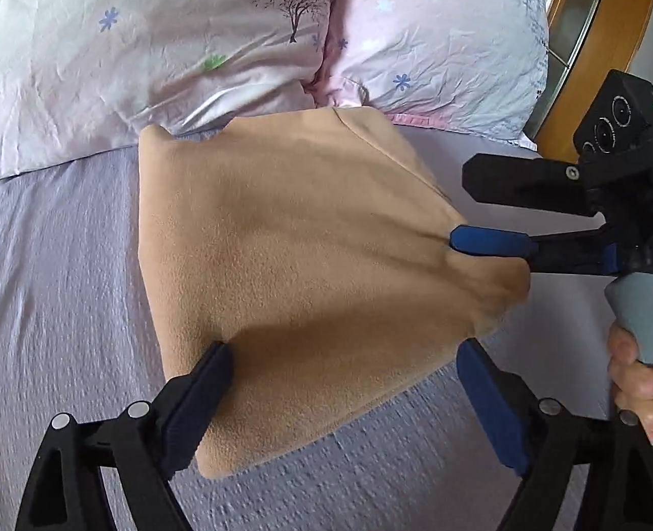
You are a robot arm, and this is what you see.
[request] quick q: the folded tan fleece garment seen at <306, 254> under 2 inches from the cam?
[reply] No.
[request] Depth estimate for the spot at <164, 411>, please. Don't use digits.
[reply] Three inches.
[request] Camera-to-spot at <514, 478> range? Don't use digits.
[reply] Five inches.
